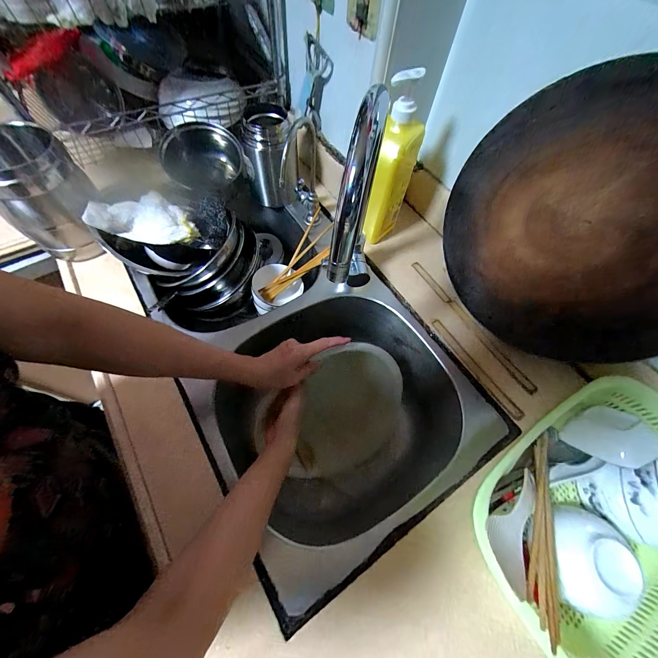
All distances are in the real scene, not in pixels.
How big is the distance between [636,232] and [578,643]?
476 millimetres

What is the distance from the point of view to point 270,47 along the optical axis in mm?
603

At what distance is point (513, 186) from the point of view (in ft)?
1.346

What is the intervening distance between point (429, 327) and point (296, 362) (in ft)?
0.881

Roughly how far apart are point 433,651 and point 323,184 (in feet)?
2.637

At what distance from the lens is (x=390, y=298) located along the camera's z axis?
0.566 metres

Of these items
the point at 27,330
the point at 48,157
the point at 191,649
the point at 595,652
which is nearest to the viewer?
the point at 191,649

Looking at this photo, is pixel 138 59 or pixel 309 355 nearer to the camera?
pixel 309 355

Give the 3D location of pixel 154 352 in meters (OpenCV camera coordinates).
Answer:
(-0.210, 0.028, 0.347)

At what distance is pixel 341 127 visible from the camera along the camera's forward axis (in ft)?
2.503

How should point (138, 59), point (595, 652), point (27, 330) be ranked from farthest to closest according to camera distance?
point (138, 59) → point (595, 652) → point (27, 330)

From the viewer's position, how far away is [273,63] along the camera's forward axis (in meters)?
0.628

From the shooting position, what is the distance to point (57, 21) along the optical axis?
17.06 inches

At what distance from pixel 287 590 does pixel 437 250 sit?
616 mm

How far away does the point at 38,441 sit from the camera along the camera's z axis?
21.8 cm

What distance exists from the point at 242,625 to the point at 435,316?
52.8cm

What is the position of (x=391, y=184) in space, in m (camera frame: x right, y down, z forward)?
(0.109, -0.254, 0.505)

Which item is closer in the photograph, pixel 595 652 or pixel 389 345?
pixel 595 652

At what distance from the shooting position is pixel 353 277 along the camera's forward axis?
1.646 feet

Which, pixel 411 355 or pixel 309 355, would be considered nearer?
pixel 309 355

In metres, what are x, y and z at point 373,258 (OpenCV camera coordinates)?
(0.093, -0.146, 0.595)

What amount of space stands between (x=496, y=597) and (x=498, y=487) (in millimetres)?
124

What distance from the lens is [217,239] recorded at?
546 millimetres
